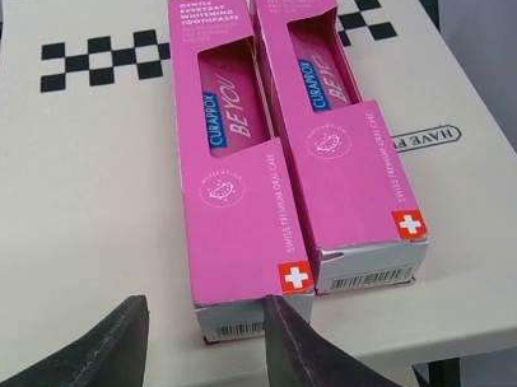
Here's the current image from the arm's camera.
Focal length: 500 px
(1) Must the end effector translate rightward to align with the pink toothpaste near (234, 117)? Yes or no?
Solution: Yes.
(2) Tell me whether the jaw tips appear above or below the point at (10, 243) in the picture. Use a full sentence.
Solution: The jaw tips appear below the point at (10, 243) in the picture.
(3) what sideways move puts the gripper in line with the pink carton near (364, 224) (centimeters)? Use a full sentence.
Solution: The horizontal offset in the image from the tool tip to the pink carton near (364, 224) is 4.9 cm right.
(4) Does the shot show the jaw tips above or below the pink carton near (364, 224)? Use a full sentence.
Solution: In the shot, the jaw tips are below the pink carton near (364, 224).
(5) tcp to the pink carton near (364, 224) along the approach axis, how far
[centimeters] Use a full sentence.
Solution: In the pointing direction, the distance still to close between the jaws and the pink carton near (364, 224) is 2.2 cm.
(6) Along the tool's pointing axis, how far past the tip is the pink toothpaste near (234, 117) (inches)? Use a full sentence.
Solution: Along where the gripper points, the separation between its tips and the pink toothpaste near (234, 117) is 3.2 in.
